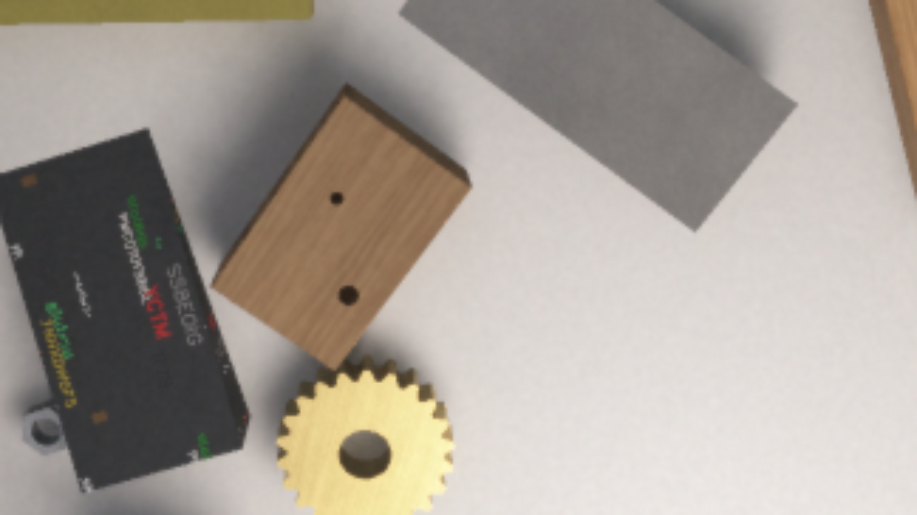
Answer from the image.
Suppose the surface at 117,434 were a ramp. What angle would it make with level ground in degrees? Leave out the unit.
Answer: 16
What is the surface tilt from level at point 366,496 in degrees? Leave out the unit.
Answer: 0
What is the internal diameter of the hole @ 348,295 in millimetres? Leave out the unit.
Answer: 7
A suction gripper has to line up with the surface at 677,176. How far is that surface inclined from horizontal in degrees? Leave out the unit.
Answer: 14
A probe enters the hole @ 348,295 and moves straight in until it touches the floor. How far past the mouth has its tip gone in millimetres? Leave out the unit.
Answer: 9
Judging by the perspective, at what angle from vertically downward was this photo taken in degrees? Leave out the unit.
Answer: 15
